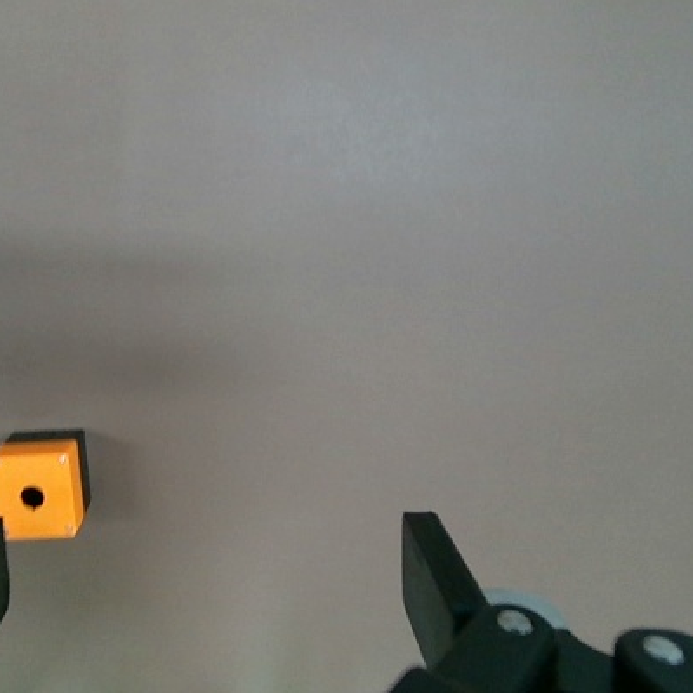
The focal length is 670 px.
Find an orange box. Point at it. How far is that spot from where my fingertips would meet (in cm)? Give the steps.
Where the fingertips would meet: at (204, 523), depth ≈ 16.4 cm
Orange box: at (39, 471), depth ≈ 59.3 cm
Forward = object depth - fingertip depth = 59.3 - 16.4 = 42.9 cm
Right of the fingertips ≈ -17.5 cm
Down from the fingertips ≈ 11.1 cm
Straight-line distance = √(forward² + right² + down²) = √(42.9² + (-17.5)² + 11.1²) = 47.6 cm
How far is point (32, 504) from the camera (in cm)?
60.3
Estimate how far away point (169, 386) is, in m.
0.65
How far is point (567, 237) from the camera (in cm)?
61.9
